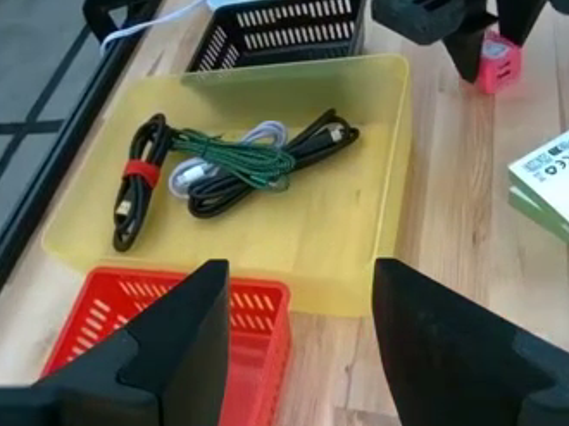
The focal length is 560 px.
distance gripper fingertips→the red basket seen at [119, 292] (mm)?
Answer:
309
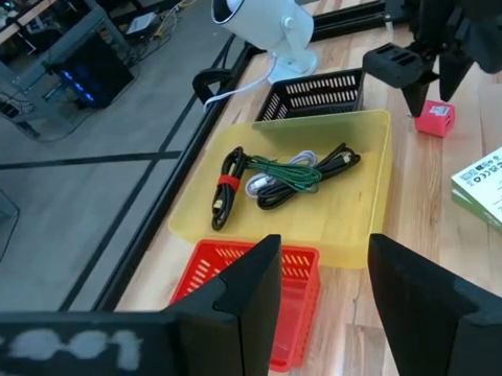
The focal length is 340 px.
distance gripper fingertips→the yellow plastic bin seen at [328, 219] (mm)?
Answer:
306
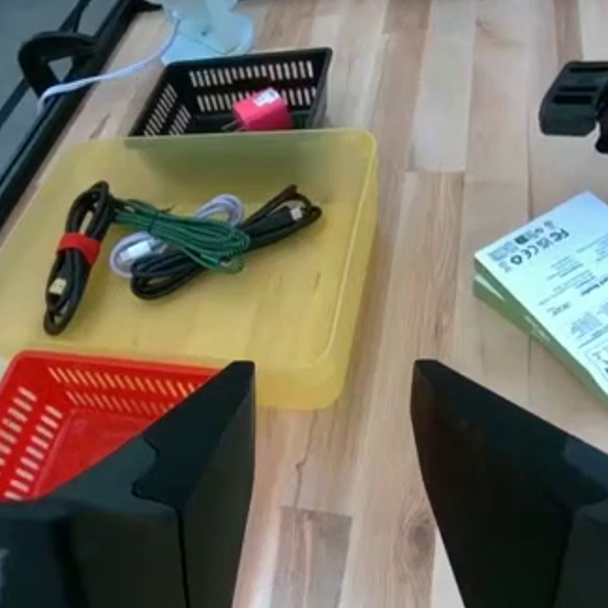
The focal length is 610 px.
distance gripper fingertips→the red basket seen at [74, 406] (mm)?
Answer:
336
